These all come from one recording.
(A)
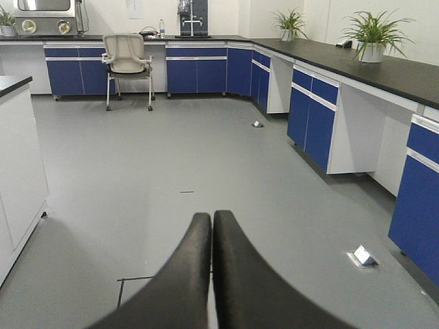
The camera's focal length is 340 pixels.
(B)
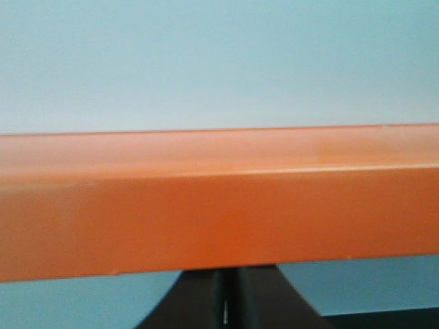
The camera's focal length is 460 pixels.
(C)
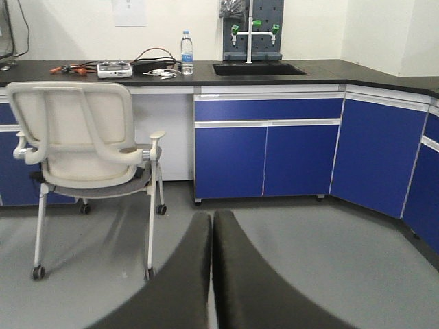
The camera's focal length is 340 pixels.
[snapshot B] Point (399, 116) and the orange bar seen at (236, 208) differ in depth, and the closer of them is the orange bar seen at (236, 208).
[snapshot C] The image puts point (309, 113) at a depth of 6 ft.
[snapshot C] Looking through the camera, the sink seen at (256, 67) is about 7 ft away.
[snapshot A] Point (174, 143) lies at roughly 10 ft from the camera.
